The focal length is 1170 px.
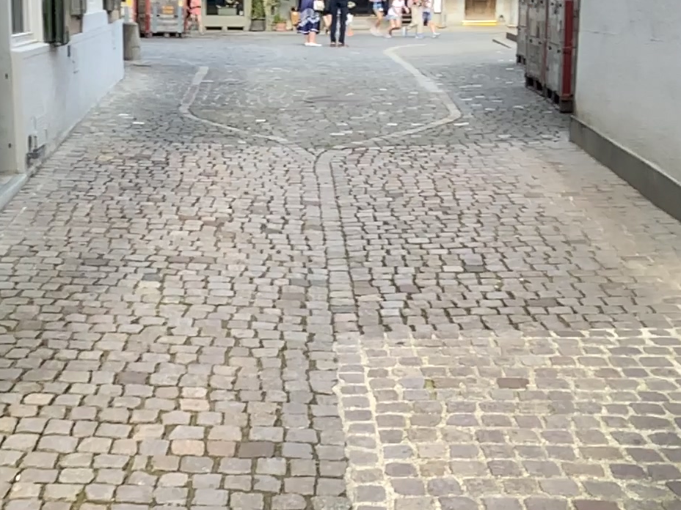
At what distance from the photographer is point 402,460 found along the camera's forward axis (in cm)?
325

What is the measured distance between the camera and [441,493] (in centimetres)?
307

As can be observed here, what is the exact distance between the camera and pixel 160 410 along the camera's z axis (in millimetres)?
3520

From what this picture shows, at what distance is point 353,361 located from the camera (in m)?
3.98

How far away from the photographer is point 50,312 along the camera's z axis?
4366 millimetres

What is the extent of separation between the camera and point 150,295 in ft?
15.1
